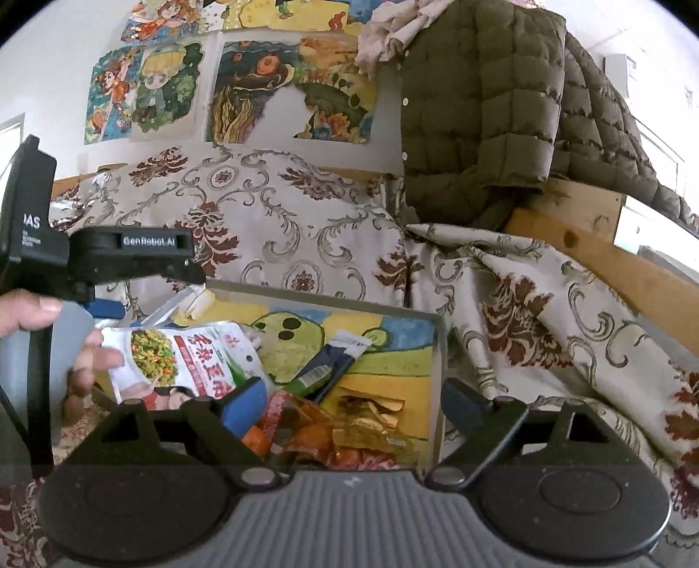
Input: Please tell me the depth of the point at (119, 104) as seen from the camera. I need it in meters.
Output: roughly 0.759m
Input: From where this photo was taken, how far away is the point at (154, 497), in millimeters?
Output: roughly 42mm
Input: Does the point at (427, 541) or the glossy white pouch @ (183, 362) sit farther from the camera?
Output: the glossy white pouch @ (183, 362)
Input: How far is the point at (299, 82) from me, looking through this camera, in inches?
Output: roughly 32.7in
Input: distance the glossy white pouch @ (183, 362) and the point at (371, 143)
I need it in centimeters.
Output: roughly 90.8cm
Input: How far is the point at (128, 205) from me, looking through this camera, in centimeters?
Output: roughly 50.8cm
